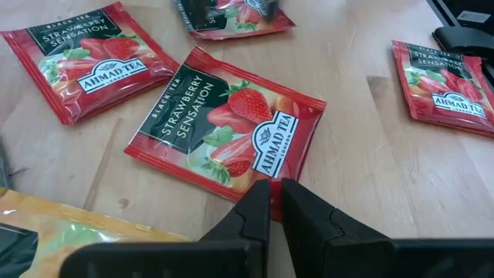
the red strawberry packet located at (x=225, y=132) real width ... 7.4 centimeters.
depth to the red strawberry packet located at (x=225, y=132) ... 11.8 centimeters.
